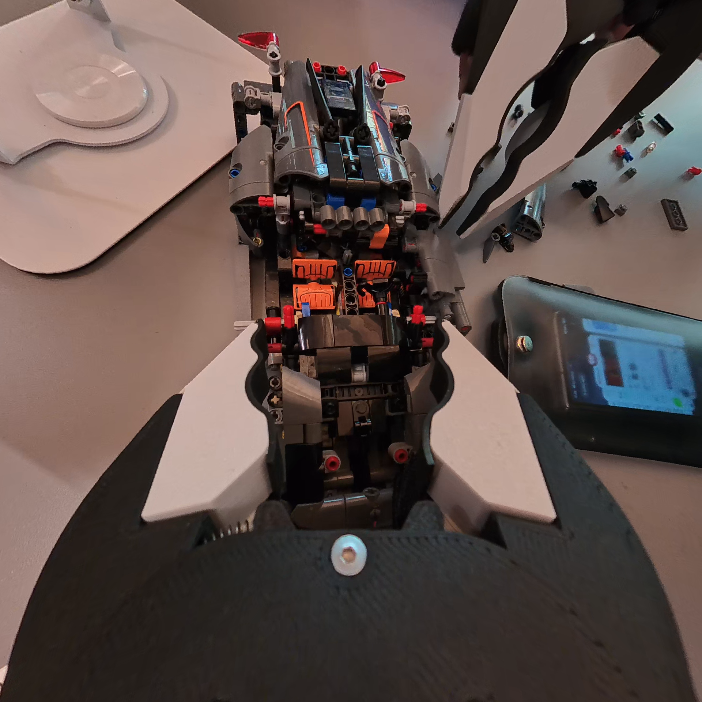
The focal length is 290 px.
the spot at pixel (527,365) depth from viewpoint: 7.1 inches
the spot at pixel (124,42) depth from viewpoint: 8.4 inches
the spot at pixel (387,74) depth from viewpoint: 7.4 inches
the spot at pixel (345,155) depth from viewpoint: 5.7 inches
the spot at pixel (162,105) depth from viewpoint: 7.8 inches
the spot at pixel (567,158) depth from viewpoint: 5.9 inches
